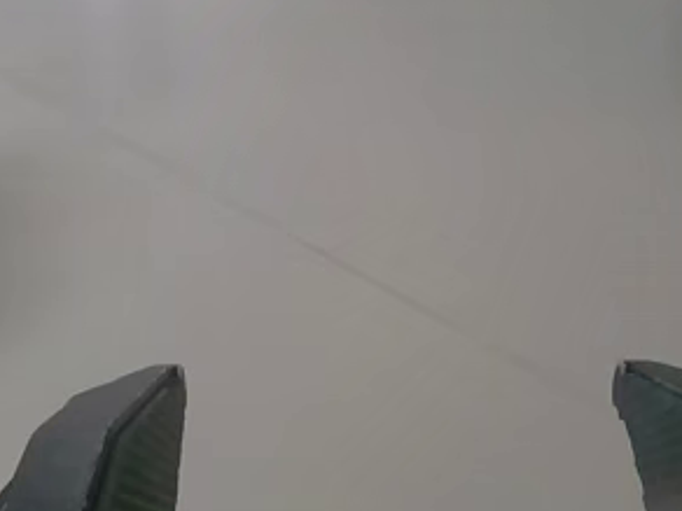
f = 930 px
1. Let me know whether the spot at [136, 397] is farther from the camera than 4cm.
yes
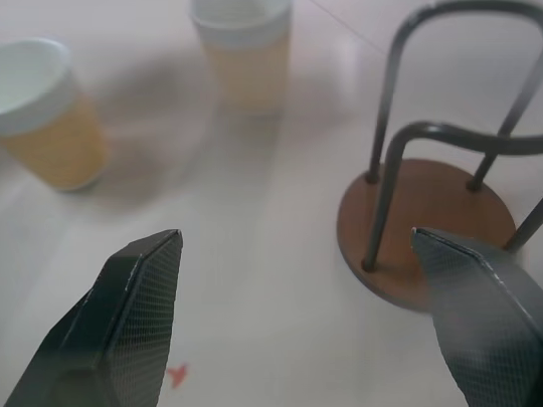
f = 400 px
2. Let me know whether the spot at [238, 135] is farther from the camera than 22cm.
yes
